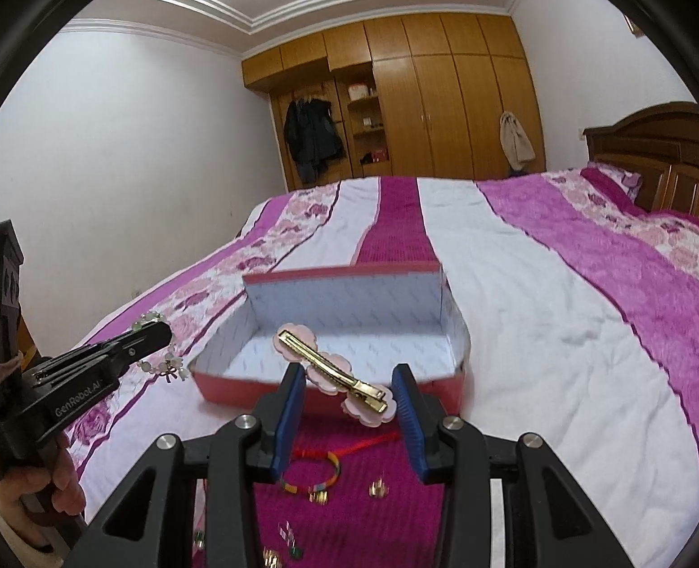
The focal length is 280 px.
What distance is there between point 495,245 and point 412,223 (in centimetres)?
35.8

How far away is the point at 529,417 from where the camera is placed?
7.01 inches

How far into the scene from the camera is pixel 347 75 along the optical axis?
240.2 centimetres

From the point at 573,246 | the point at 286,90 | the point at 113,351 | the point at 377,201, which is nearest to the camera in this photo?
the point at 113,351

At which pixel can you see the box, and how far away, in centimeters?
(239,387), 22.9 centimeters

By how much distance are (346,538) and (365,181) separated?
1.36 m

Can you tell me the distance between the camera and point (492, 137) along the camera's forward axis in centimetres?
209.5

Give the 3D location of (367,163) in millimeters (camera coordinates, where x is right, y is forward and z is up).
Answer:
(193, 2792, 1304)

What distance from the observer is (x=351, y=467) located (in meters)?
0.18

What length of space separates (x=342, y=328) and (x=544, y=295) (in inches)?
12.07

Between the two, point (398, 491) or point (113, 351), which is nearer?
point (113, 351)

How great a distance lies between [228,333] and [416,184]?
112.6 centimetres

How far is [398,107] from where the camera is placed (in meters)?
2.21

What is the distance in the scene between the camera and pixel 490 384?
22.7 cm

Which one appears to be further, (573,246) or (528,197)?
(528,197)

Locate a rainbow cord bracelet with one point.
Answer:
[311,477]

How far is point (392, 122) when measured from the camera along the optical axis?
228.9cm

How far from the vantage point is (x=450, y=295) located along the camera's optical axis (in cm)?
30.2

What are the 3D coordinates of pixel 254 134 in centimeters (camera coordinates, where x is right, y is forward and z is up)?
(-105.8, 266.5, 171.1)
